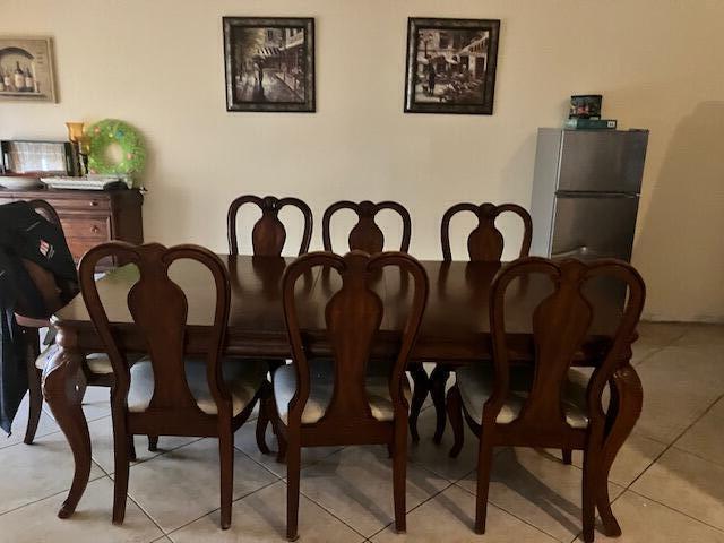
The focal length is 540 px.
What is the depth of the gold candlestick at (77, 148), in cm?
382.4
